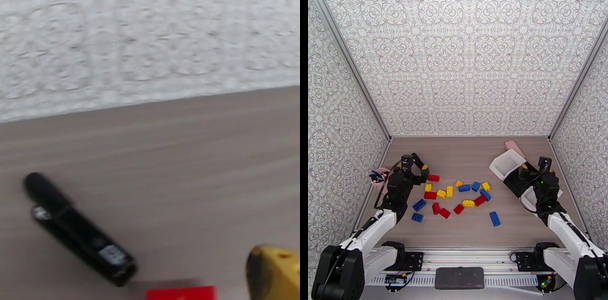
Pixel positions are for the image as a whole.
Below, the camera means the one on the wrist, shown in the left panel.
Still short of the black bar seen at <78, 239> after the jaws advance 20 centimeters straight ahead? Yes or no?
No
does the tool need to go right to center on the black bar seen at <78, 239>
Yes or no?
No
